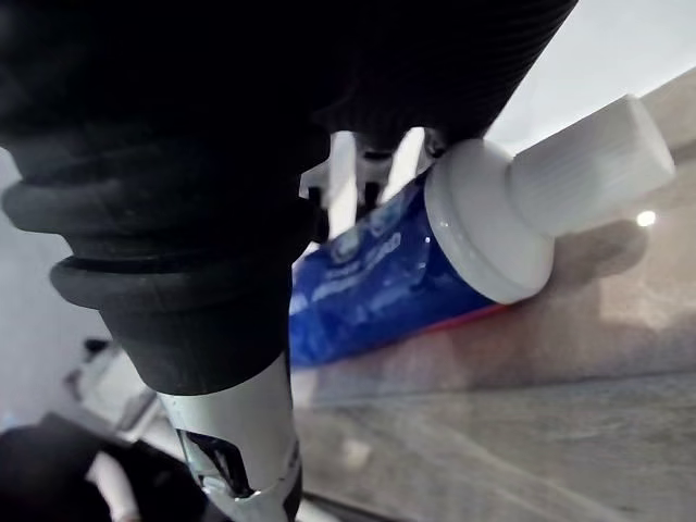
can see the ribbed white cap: yes
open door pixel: open door not visible
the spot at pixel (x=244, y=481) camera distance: 83 millimetres
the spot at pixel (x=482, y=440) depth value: 116 millimetres
